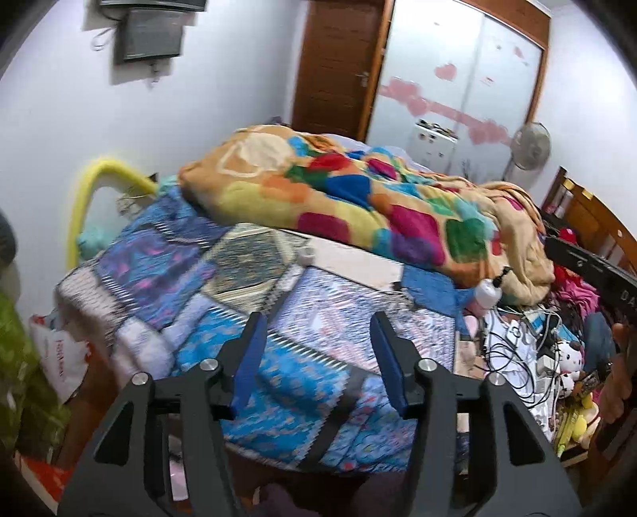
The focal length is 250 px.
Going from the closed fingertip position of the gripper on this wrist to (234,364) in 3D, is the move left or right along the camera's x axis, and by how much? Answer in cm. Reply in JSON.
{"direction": "left", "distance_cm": 3.0}

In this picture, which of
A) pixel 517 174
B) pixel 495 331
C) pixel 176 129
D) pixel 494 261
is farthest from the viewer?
pixel 517 174

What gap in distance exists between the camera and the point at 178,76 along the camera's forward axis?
934 mm

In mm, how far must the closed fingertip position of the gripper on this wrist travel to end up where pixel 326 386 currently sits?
241

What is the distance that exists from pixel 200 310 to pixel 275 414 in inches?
8.40

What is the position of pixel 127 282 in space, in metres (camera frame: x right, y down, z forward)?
(-0.349, 0.048, 0.343)

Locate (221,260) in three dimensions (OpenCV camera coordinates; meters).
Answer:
(-0.201, 0.008, 0.477)

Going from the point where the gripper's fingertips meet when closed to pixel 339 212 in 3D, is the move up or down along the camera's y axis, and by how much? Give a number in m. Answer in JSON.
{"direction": "up", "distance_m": 0.145}

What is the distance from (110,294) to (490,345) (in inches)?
32.99

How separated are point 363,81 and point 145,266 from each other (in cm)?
272.8

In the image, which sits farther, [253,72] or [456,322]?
[253,72]

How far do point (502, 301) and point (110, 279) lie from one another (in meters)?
1.015

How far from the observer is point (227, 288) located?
42.4 cm

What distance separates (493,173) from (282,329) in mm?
2450

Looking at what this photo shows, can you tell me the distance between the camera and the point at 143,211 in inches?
21.83

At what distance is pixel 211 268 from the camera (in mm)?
454

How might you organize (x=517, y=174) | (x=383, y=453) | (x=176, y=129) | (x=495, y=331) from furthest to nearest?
1. (x=517, y=174)
2. (x=176, y=129)
3. (x=495, y=331)
4. (x=383, y=453)

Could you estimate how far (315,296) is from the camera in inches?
17.26

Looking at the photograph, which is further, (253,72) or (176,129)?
(253,72)

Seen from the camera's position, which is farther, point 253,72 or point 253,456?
point 253,72

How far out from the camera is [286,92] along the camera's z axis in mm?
2401

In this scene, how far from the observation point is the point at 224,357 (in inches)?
3.21

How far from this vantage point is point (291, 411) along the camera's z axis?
1.046ft

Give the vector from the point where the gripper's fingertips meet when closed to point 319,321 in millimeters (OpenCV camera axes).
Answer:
(1, 73, 270)

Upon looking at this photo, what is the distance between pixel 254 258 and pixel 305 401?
0.297 meters

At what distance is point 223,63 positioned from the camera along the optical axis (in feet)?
4.003

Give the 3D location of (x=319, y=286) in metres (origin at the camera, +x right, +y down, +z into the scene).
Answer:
(0.001, 0.056, 0.458)
